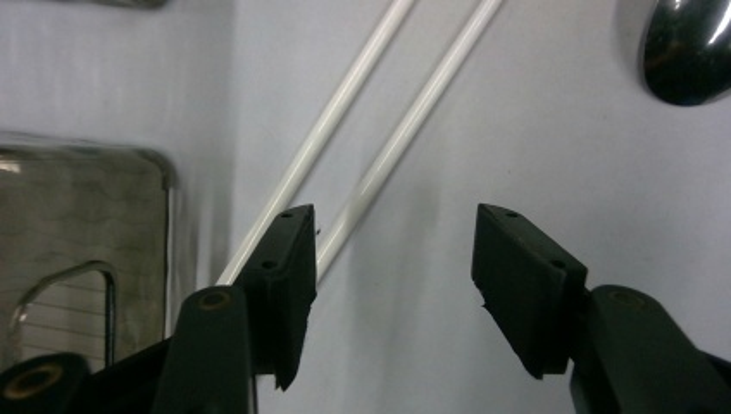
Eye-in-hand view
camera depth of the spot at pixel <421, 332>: 141 millimetres
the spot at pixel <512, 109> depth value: 125 millimetres
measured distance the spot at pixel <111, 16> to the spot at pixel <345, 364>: 160 millimetres
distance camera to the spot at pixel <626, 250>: 127 millimetres
